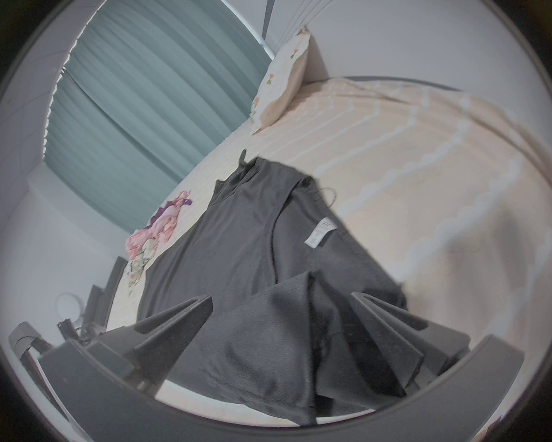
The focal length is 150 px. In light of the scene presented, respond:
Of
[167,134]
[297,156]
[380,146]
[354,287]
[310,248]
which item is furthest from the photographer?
[167,134]

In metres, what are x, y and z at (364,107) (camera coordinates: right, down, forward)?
(0.176, -0.226, 0.230)

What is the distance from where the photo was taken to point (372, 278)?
9.3cm

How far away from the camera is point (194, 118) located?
1194mm

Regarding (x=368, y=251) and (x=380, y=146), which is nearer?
(x=368, y=251)

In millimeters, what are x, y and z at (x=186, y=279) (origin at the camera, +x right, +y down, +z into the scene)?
(-164, 107, 243)

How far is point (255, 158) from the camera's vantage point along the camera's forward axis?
0.968 feet

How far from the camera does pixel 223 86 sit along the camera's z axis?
1.047 metres

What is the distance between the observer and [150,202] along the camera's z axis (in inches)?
65.94

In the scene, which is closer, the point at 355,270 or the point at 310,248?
the point at 355,270

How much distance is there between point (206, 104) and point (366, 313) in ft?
5.600

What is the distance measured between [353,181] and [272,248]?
119 mm

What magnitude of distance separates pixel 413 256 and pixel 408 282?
19 mm

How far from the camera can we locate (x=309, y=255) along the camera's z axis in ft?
0.442

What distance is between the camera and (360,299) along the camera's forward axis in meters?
0.075

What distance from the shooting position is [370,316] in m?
0.063

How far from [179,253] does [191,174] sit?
979 millimetres

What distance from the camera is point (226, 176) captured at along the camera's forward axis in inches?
16.61

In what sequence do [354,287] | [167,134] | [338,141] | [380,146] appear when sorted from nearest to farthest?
1. [354,287]
2. [380,146]
3. [338,141]
4. [167,134]

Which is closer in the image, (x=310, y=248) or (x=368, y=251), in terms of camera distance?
(x=368, y=251)

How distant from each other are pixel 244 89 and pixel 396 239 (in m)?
1.631

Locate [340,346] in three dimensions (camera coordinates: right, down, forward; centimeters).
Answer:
(4.2, 8.2, 7.7)

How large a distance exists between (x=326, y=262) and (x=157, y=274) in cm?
46.3
